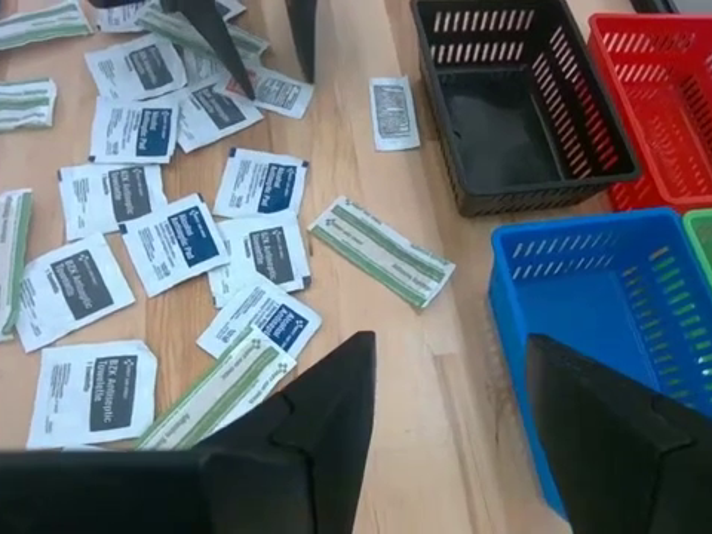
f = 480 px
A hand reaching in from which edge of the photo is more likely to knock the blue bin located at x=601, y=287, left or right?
right
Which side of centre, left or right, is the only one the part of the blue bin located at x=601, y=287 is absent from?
left
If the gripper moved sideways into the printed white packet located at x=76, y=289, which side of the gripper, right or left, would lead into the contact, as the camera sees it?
left
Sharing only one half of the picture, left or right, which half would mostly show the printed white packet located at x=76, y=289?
left
